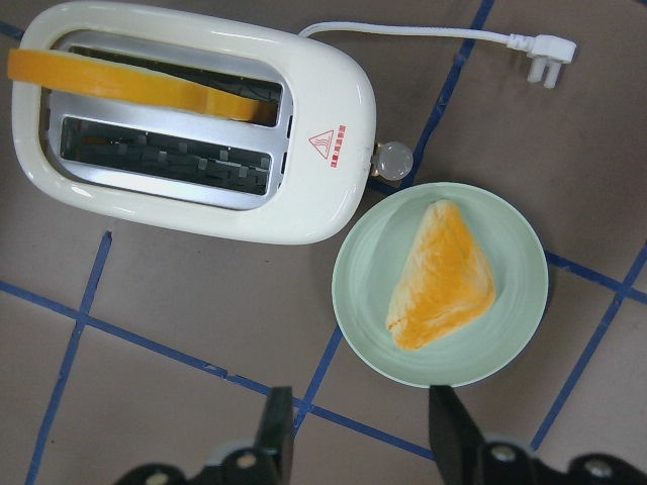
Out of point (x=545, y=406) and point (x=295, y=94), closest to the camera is point (x=295, y=94).
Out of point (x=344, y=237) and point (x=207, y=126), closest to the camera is point (x=207, y=126).
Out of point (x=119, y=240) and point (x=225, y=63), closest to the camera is point (x=225, y=63).
